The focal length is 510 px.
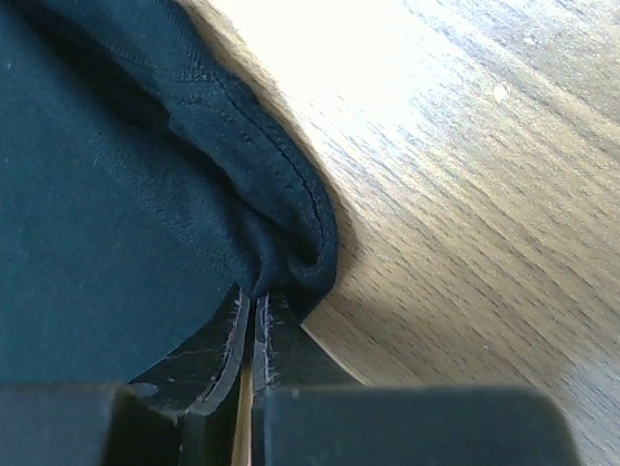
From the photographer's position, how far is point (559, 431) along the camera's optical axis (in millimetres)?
34

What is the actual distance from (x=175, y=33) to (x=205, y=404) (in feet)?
0.336

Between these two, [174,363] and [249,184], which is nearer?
[174,363]

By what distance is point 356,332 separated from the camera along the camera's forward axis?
0.144 meters

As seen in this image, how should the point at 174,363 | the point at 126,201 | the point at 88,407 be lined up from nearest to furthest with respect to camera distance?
the point at 88,407 → the point at 174,363 → the point at 126,201

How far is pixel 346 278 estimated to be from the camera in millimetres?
139

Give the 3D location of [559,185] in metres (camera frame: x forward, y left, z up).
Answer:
(0.104, -0.049, 0.009)

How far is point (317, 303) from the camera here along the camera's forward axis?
0.464 feet

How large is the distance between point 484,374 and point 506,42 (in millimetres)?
78

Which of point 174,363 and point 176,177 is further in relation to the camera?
point 176,177

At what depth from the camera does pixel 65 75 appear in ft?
0.492

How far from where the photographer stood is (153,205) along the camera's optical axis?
14.7cm

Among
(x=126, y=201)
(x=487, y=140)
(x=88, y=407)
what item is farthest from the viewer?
(x=126, y=201)

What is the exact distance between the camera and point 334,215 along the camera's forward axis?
0.132 metres

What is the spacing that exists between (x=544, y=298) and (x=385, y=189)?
0.042m

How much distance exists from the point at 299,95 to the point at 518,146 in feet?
0.167

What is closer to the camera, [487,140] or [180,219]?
[487,140]

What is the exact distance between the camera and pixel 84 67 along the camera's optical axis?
15.1 cm

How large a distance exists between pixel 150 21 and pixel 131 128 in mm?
31

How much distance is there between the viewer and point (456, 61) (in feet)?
0.342

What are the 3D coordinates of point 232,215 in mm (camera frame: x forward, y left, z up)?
(139, 21, 5)

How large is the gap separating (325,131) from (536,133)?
4.6 centimetres

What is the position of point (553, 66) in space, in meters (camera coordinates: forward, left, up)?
(0.097, -0.045, 0.031)
